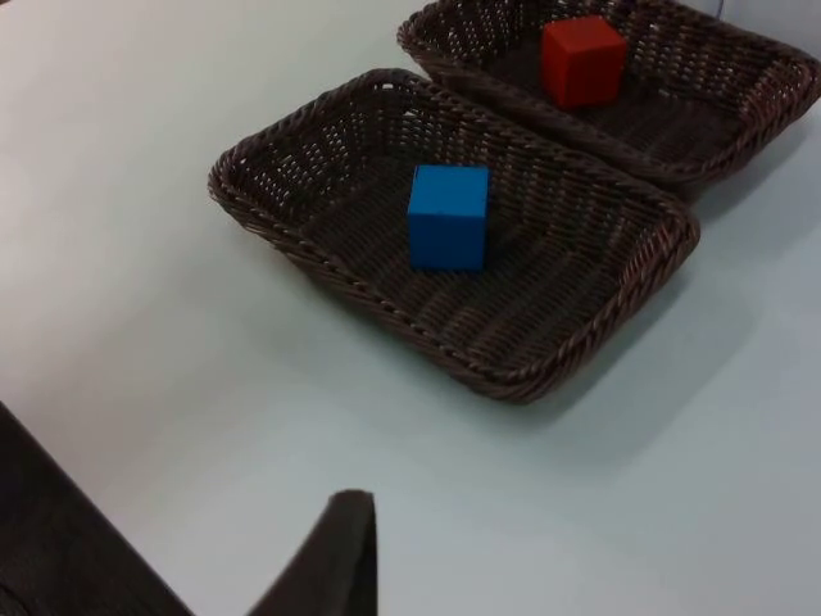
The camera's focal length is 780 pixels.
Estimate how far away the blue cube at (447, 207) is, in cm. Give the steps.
Physical size ≈ 6.9 cm
Opposite edges: (445, 268), (449, 165)
Apparent size = √((449 − 445)² + (268 − 165)²) = 103 px
Depth = focal length × physical size ÷ apparent size = 780 × 6.9 ÷ 103 = 52.3 cm
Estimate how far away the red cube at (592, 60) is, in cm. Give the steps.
Physical size ≈ 6.7 cm
Opposite edges: (542, 68), (627, 55)
Apparent size = √((627 − 542)² + (68 − 55)²) = 86 px
Depth = focal length × physical size ÷ apparent size = 780 × 6.7 ÷ 86 = 60.8 cm
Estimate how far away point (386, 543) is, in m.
0.420
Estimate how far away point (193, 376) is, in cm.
50.1
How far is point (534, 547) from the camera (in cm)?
41.6
